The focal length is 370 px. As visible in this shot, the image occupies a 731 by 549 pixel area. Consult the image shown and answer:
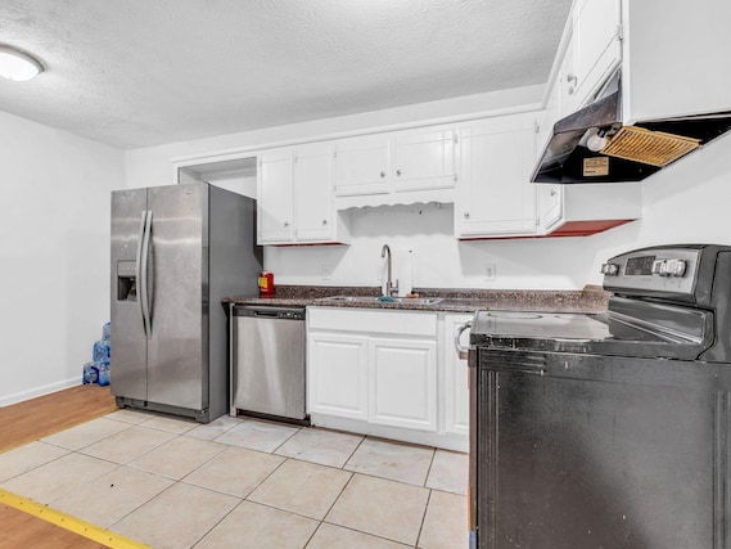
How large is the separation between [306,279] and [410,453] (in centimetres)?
170

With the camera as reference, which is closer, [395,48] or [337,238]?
[395,48]

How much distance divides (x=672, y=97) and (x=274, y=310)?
95.5 inches

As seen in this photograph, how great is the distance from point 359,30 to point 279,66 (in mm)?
662

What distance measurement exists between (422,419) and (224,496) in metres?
1.23

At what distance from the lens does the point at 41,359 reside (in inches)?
127

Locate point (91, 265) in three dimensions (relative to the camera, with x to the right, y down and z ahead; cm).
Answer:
(-287, -9, 368)

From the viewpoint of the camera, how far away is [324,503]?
1.82 metres

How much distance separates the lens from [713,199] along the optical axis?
1.08m

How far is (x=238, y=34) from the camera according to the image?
6.94 feet

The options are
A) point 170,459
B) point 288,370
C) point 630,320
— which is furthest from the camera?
point 288,370

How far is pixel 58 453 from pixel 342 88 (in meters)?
3.15

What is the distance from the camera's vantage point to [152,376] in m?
2.85

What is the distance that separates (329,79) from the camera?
2651 mm

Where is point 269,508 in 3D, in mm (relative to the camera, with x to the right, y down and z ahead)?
(-477, 1147, 1772)

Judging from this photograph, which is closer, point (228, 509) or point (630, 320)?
point (630, 320)

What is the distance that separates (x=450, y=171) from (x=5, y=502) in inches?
125

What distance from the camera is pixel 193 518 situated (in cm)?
168

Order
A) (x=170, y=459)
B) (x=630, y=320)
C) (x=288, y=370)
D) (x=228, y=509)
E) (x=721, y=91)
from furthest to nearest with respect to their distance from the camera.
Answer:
(x=288, y=370)
(x=170, y=459)
(x=228, y=509)
(x=630, y=320)
(x=721, y=91)

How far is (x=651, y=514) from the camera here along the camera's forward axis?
931mm

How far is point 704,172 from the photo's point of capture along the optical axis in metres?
1.13

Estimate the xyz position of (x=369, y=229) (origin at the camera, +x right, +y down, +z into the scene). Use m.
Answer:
(0.02, -0.39, 3.15)

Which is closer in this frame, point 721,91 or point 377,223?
point 721,91
